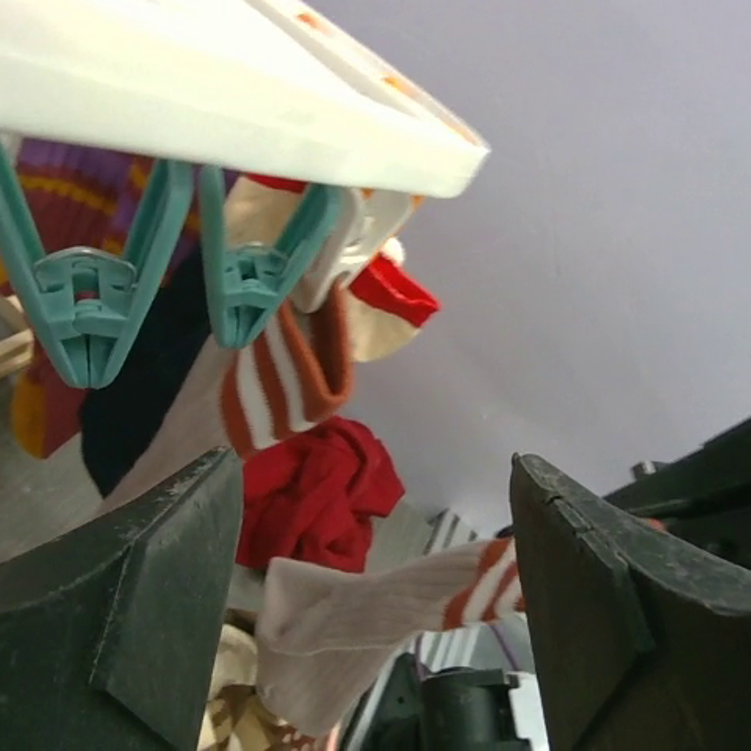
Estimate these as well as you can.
* **lateral move to align with the teal clip peg at (258, 280):** 1.2 inches left
* **the teal clip peg at (258, 280) forward distance from tips along the approach axis:** 1.9 inches
